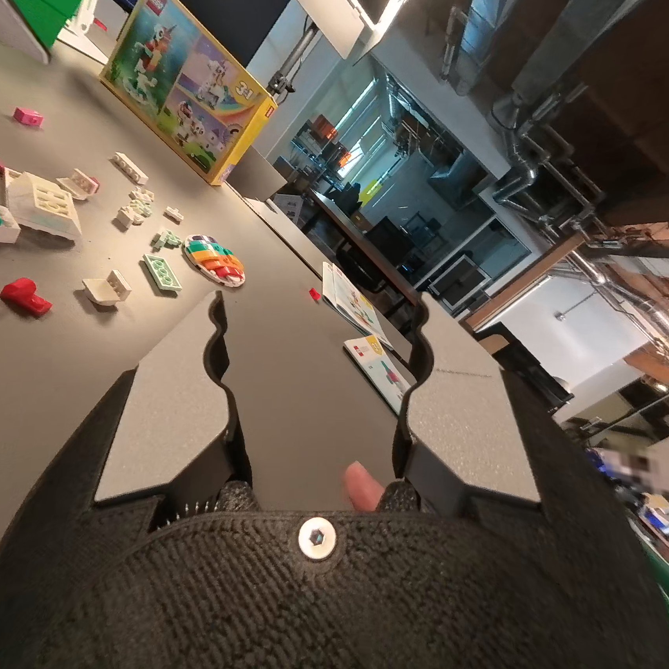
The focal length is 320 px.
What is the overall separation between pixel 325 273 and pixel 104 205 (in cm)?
36.2

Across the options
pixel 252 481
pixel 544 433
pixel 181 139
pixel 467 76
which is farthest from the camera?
pixel 467 76

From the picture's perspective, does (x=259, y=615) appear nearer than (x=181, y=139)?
Yes

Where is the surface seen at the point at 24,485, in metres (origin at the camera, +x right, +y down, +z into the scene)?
(-0.100, 0.048, 0.099)

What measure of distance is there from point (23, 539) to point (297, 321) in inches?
11.44

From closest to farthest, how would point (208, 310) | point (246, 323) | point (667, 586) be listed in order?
point (208, 310) → point (246, 323) → point (667, 586)

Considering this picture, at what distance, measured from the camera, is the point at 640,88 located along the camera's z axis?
9.489ft

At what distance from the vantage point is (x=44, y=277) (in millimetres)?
150

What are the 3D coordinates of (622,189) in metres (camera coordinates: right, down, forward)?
(3.544, -1.819, 4.000)

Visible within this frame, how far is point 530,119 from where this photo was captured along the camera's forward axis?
3.570 metres

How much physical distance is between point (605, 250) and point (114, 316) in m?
5.565

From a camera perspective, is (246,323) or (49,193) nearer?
(49,193)

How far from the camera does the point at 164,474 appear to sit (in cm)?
6.3

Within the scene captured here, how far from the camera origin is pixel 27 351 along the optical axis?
123mm

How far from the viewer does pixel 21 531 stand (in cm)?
5.4

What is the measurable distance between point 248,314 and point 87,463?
216 millimetres

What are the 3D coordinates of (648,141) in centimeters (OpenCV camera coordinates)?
(303.7, -189.1, 313.2)

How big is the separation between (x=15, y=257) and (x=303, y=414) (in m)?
0.188

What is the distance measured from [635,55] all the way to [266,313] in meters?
4.245

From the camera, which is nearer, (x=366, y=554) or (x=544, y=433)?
(x=366, y=554)

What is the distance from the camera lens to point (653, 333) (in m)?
5.245

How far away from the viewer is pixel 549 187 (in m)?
4.603

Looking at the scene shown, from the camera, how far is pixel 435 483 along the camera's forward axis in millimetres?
70
